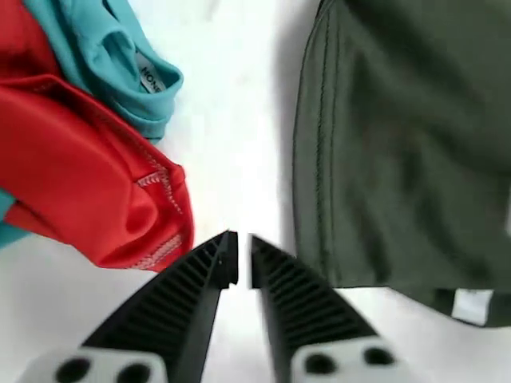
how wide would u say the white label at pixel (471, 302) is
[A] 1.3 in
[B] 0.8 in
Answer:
B
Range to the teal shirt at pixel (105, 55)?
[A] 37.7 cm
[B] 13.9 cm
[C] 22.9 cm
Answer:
B
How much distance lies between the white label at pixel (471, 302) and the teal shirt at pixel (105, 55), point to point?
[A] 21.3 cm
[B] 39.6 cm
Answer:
A
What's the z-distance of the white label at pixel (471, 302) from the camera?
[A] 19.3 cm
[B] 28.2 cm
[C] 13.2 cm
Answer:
A
